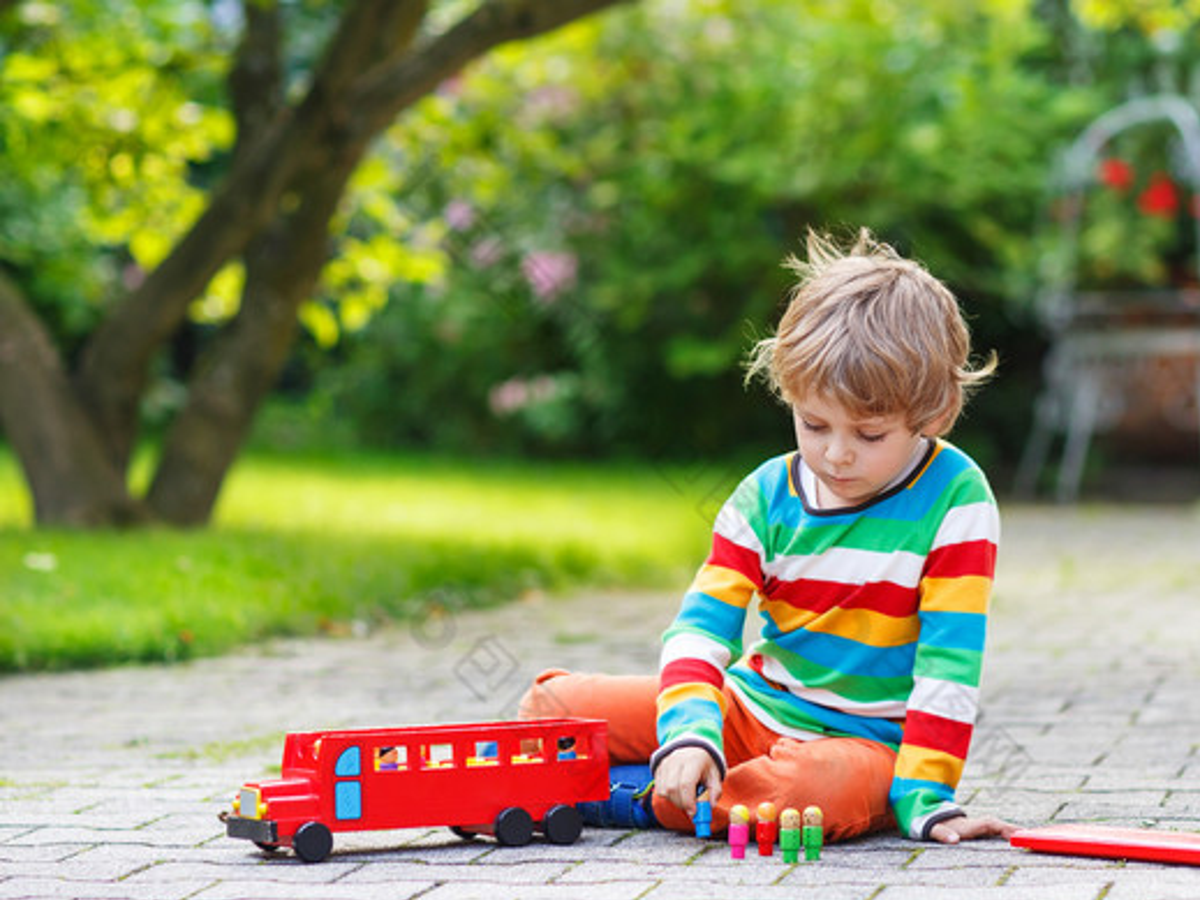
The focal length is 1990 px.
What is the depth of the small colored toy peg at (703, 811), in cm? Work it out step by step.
Edges: (702, 784), (702, 839)
True size ≈ 9.0 cm
Size in the image = 839 - 784 = 55 px
Distance from the camera = focal length × true size / size in the image = 1990 × 9.0 / 55 = 325.6 cm
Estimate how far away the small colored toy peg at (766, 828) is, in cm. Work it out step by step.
Edges: (766, 802), (766, 856)
True size ≈ 8.5 cm
Size in the image = 856 - 802 = 54 px
Distance from the camera = focal length × true size / size in the image = 1990 × 8.5 / 54 = 313.2 cm
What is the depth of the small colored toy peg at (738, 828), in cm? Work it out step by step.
Edges: (739, 804), (737, 859)
True size ≈ 8.8 cm
Size in the image = √((739 - 737)² + (859 - 804)²) = 55 px
Distance from the camera = focal length × true size / size in the image = 1990 × 8.8 / 55 = 318.4 cm
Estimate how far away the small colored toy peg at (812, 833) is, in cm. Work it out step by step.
Edges: (812, 806), (812, 861)
True size ≈ 8.7 cm
Size in the image = 861 - 806 = 55 px
Distance from the camera = focal length × true size / size in the image = 1990 × 8.7 / 55 = 314.8 cm
